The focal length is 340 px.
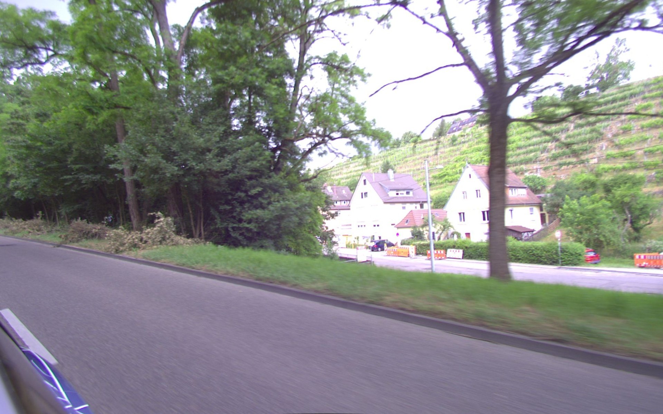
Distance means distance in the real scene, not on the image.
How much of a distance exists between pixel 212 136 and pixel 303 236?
25.6 ft

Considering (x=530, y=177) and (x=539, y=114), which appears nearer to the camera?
(x=539, y=114)

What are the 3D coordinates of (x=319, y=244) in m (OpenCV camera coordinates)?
(-0.39, 2.01, 18.65)

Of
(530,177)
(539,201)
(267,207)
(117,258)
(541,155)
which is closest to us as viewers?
(117,258)

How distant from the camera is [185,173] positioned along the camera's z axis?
13171 millimetres

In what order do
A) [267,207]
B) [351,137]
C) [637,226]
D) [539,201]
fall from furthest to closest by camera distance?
[539,201] → [637,226] → [351,137] → [267,207]

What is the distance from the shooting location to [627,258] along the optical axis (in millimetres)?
30383

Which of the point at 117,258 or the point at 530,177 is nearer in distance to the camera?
the point at 117,258

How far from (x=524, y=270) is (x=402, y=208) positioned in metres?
33.3

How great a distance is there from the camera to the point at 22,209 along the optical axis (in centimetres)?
3650

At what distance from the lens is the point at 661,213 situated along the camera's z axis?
32258 mm

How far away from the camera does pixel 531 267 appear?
96.3 feet

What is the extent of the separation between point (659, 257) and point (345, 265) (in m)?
26.9

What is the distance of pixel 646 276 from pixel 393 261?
2326cm

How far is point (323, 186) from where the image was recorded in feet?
117

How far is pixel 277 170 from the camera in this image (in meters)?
17.9

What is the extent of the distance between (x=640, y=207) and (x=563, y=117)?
3401 cm

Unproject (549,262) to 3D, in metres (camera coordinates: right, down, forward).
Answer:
(19.11, 4.67, 29.50)

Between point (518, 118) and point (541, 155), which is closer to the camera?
point (518, 118)

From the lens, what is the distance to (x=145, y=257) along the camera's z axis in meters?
10.1

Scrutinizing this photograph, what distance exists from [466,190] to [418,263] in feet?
41.8

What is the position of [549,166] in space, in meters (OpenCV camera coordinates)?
(38.10, -6.45, 58.78)

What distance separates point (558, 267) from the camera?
1118 inches
